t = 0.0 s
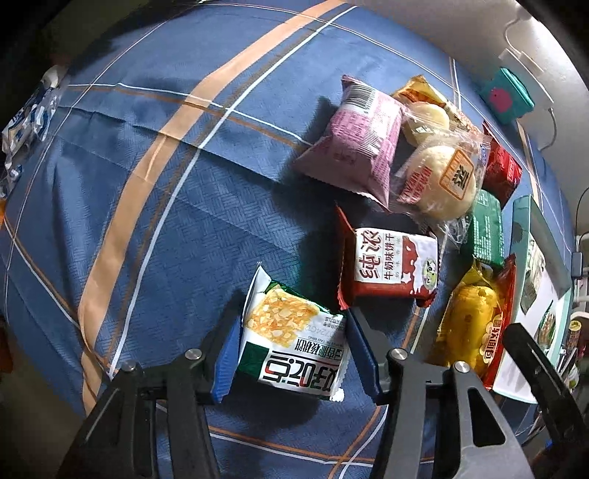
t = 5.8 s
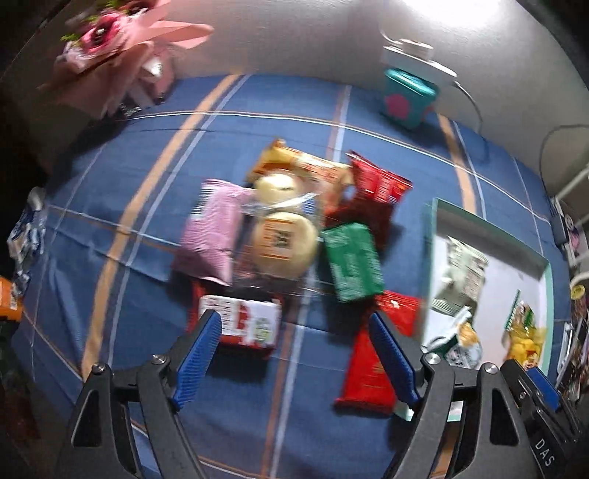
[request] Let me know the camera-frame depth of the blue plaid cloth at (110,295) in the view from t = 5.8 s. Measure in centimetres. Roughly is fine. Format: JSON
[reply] {"value_cm": 20}
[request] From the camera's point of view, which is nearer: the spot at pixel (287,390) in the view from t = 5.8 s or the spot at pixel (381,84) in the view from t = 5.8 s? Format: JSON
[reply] {"value": "spot at pixel (287,390) in the view from t = 5.8 s"}
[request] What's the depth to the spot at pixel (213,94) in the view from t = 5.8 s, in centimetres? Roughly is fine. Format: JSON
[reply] {"value_cm": 33}
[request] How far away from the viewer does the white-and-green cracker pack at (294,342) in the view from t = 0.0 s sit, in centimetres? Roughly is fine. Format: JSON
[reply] {"value_cm": 11}
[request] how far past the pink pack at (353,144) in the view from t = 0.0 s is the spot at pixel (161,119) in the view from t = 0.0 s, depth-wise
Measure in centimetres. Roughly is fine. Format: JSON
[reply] {"value_cm": 2}
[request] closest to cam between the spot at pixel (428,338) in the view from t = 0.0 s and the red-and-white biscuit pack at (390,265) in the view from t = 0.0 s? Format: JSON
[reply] {"value": "red-and-white biscuit pack at (390,265) in the view from t = 0.0 s"}
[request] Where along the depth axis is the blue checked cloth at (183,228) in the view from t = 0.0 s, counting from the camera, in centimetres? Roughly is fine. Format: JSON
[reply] {"value_cm": 14}
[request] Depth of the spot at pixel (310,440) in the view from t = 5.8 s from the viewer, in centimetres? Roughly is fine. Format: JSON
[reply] {"value_cm": 16}
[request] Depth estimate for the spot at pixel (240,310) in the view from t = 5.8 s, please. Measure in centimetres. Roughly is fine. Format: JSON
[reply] {"value_cm": 18}
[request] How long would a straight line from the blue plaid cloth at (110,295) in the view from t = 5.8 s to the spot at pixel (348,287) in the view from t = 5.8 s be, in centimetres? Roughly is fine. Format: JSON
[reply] {"value_cm": 26}
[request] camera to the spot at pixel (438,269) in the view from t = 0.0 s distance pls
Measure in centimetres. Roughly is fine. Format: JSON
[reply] {"value_cm": 13}
